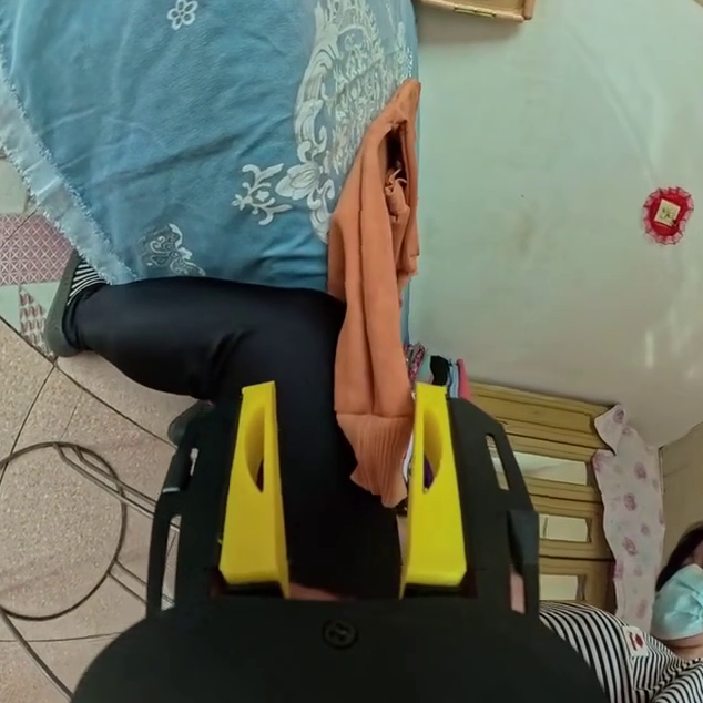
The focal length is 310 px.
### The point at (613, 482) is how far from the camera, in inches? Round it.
Around 81 inches.

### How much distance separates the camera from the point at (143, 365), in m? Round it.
The camera is 0.40 meters from the point at (143, 365).

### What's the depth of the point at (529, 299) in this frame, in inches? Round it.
Looks like 77 inches.

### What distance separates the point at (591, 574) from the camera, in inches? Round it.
Somewhere near 68 inches.

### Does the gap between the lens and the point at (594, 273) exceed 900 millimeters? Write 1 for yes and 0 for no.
1

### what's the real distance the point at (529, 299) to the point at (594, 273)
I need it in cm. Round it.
Straight line: 49 centimeters.

